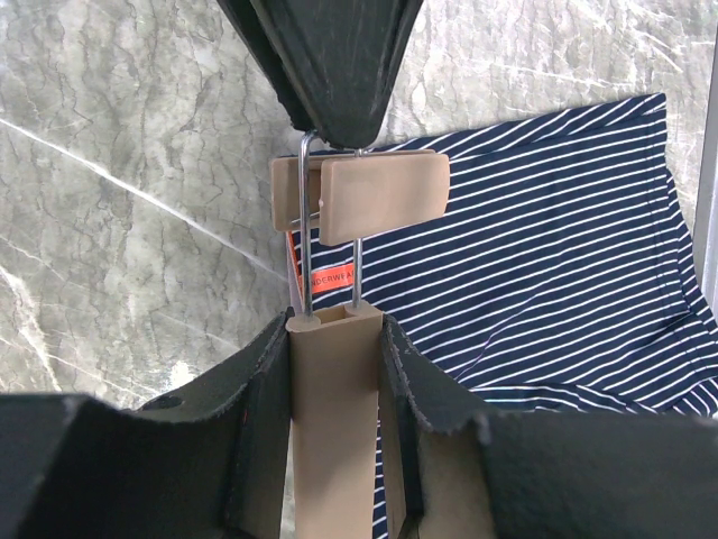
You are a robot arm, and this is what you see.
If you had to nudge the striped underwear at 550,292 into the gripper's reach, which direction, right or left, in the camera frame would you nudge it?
Left
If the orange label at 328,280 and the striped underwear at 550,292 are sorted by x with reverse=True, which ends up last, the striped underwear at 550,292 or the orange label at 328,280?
The orange label
